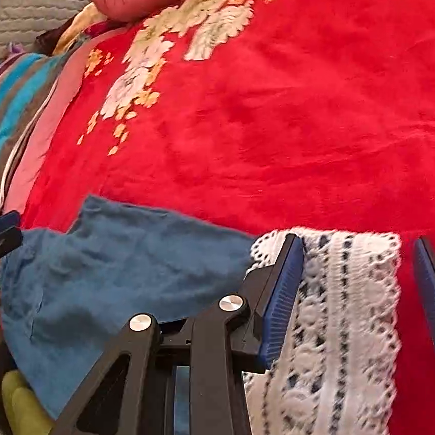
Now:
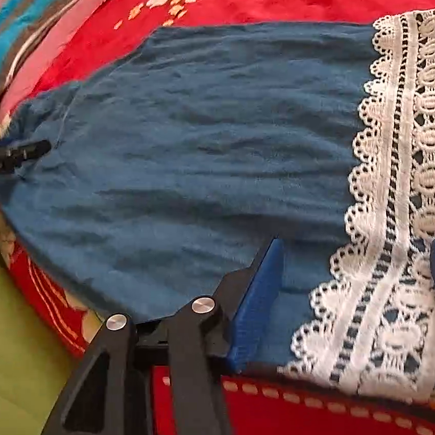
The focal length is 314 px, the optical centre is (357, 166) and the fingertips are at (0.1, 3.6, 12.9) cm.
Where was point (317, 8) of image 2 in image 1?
[237, 129]
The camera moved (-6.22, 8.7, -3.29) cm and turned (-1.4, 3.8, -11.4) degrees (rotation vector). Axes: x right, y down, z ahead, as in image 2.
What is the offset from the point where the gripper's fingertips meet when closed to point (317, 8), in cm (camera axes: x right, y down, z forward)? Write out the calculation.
In image 1: (237, 129)
Lens distortion: significant, but it mostly cancels in the depth
Without the rotation = (237, 129) rotated by (1.4, -3.8, 11.4) degrees = (223, 94)
Shift in x = 223 - 317 = -94 px
Pixels from centre = 223 - 357 = -134 px
Depth = (focal length · move right - pixels from centre · move ahead) / shift = (314 · (-6.22) - (-134) · (-3.29)) / (-94) = (-1953.08 - 440.86) / (-94) = -2393.94 / (-94) = 25.5 cm
Right of the camera ≈ -3.6 cm
Down from the camera ≈ -14.2 cm
Offset = (right, down, depth) - fingertips = (-3.6, -14.2, 25.5) - (0.1, 3.6, 12.9) = (-3.7, -17.8, 12.6) cm
If I closed now, would that point be between the fingertips? no
